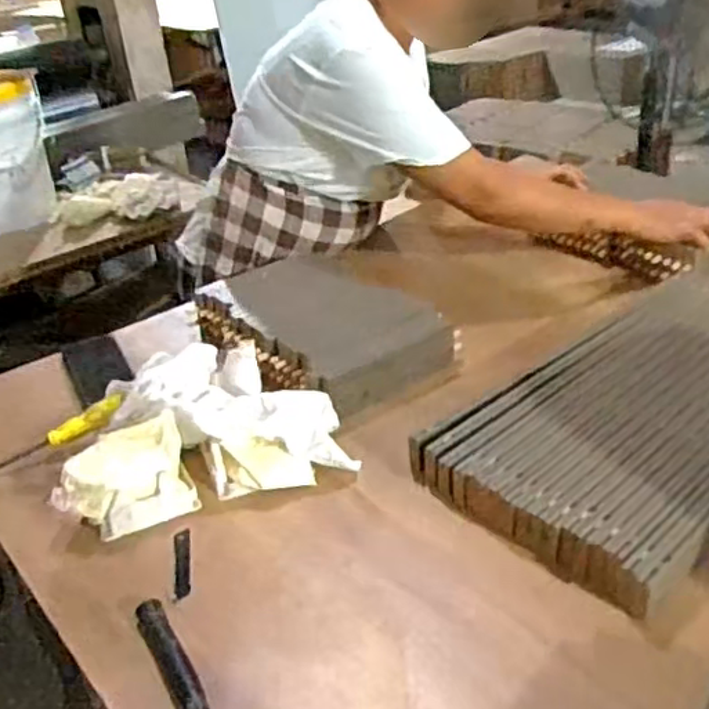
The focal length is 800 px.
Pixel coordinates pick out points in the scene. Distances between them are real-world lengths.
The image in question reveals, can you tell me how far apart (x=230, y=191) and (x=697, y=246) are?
0.703 metres

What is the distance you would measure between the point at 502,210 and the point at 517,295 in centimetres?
18.3

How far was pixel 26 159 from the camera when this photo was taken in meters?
2.143

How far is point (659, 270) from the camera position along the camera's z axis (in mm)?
1216

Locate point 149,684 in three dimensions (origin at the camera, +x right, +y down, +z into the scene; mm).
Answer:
(-170, 275, 660)

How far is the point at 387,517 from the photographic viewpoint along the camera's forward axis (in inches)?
33.19

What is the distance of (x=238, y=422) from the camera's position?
0.904 metres

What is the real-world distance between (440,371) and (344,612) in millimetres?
399

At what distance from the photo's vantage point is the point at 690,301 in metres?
1.040

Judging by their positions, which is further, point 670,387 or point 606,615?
point 670,387

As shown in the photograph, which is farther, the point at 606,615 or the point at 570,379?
the point at 570,379

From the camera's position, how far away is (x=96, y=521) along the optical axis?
82.9cm

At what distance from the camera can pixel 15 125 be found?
7.048 feet

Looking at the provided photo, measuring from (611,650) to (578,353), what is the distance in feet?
1.313

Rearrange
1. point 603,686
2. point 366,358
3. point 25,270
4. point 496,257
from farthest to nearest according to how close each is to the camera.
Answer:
point 25,270
point 496,257
point 366,358
point 603,686

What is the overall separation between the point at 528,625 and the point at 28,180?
6.245 ft

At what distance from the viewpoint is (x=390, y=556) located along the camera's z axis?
79.3 centimetres

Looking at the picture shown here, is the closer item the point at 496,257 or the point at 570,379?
the point at 570,379

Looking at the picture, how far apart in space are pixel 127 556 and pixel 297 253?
2.033ft

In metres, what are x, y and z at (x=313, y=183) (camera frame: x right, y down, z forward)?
(-0.066, -0.270, 1.262)

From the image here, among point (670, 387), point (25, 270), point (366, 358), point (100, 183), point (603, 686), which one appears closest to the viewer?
point (603, 686)

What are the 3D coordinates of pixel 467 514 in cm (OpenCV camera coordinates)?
(11.5, 16.4, 83.0)

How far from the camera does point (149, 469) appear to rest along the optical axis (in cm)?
85.3
